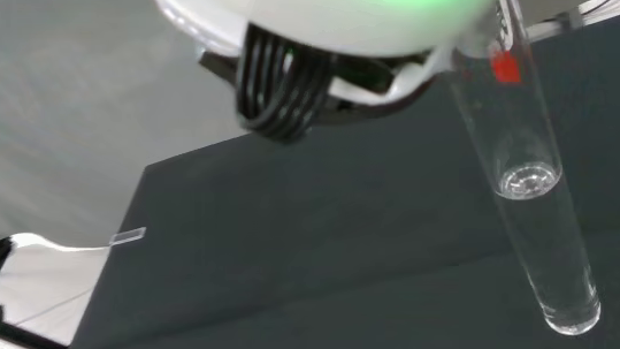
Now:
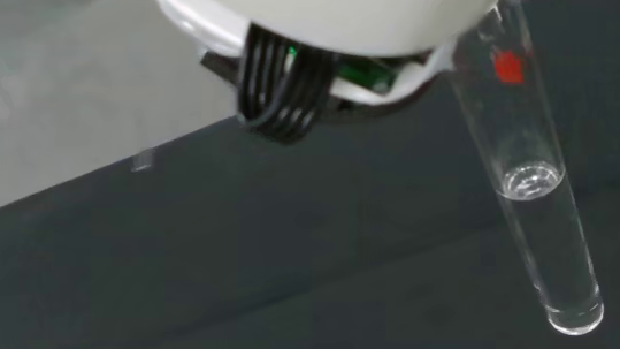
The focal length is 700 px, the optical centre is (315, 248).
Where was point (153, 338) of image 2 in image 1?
[325, 288]
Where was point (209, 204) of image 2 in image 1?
[377, 167]
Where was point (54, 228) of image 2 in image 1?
[222, 180]
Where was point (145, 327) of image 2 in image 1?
[316, 278]
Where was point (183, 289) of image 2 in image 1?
[353, 246]
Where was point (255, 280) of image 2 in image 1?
[428, 243]
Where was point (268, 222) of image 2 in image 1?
[439, 188]
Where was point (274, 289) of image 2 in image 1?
[448, 253]
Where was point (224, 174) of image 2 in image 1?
[391, 139]
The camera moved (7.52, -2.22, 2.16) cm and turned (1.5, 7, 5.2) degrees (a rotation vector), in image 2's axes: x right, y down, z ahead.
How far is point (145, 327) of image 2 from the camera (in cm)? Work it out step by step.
In image 1: (316, 278)
Lens distortion: small
With the camera's turn undone = (316, 278) rotated by (-1.5, -7, -5.2) degrees = (234, 300)
Parallax in x = 234 - 145 = 89 px
Pixels from centre = 234 - 315 = -81 px
Depth = (focal length × move right - pixels from centre × move ahead) / parallax = (700 × 7.52 - (-81) × 2.16) / 89 = (5264 - (-174.96)) / 89 = 5438.96 / 89 = 61.1 cm
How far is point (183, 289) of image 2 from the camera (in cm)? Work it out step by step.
In image 1: (353, 246)
Lens distortion: small
With the camera's turn undone = (353, 246) rotated by (-1.5, -7, -5.2) degrees = (268, 265)
Parallax in x = 268 - 183 = 85 px
Pixels from centre = 268 - 315 = -47 px
Depth = (focal length × move right - pixels from centre × move ahead) / parallax = (700 × 7.52 - (-47) × 2.16) / 85 = (5264 - (-101.52)) / 85 = 5365.52 / 85 = 63.1 cm
